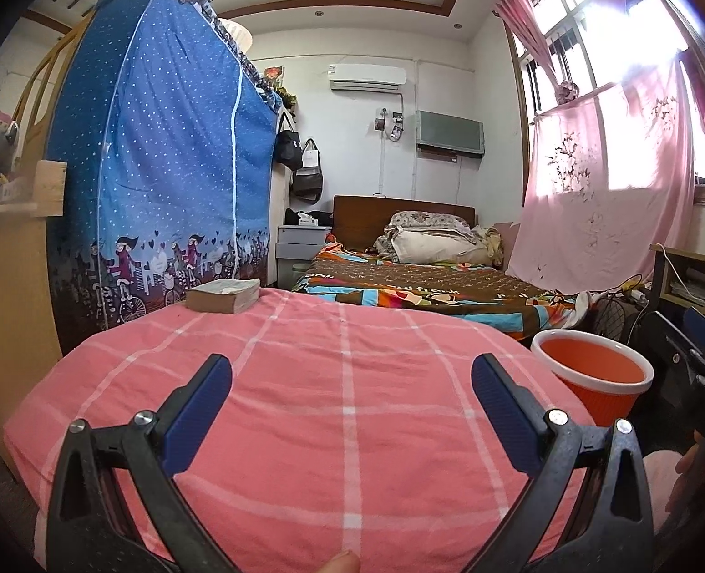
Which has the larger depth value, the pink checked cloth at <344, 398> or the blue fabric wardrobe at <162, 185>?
The blue fabric wardrobe.
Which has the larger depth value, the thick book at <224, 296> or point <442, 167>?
Point <442, 167>.
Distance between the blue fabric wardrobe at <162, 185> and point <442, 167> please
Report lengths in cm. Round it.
About 259 centimetres.
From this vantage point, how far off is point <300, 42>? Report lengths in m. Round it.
About 2.29 metres.
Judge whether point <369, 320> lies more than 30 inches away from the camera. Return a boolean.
False
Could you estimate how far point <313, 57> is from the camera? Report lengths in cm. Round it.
About 234 centimetres.
